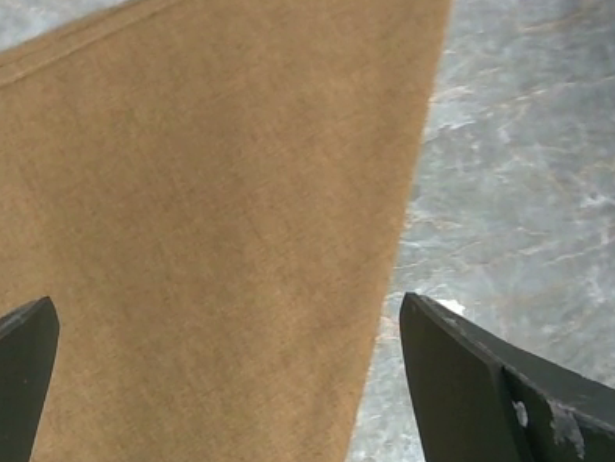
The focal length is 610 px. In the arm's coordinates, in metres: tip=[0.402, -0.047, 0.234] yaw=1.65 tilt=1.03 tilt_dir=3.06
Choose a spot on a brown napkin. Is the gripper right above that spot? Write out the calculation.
Brown napkin: pixel (181, 166)
Where the gripper would land: (137, 312)
Gap right in the image ≈ 0.025 m
Gap up in the image ≈ 0.088 m
Image right, in the arm's axes = (cos(yaw), sin(yaw)) = (cos(1.65), sin(1.65)) = (-0.079, 0.997)
Image up, in the arm's axes = (-sin(yaw), cos(yaw)) = (-0.997, -0.079)
Move = gap right × image right + gap up × image up = 0.025 × (-0.079, 0.997) + 0.088 × (-0.997, -0.079) = (-0.090, 0.018) m
New position = tip + move = (0.402, -0.047) + (-0.090, 0.018) = (0.312, -0.029) m
Length of the move = √((-0.090)² + 0.018²) = 0.092 m
Lined up (within 0.02 m)? 0.092 ≥ 0.02, so no
